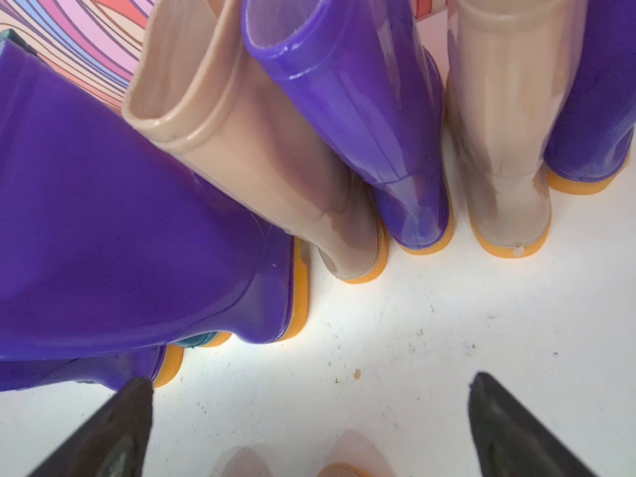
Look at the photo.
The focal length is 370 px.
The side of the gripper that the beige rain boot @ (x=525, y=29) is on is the right.
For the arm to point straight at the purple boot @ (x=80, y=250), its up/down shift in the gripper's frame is 2.5 centimetres down.
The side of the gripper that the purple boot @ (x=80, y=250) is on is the left.
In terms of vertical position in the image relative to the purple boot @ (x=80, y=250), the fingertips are further down.
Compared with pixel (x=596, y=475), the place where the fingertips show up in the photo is higher.
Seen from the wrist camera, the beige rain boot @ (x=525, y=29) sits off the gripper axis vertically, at 7.8 centimetres up.
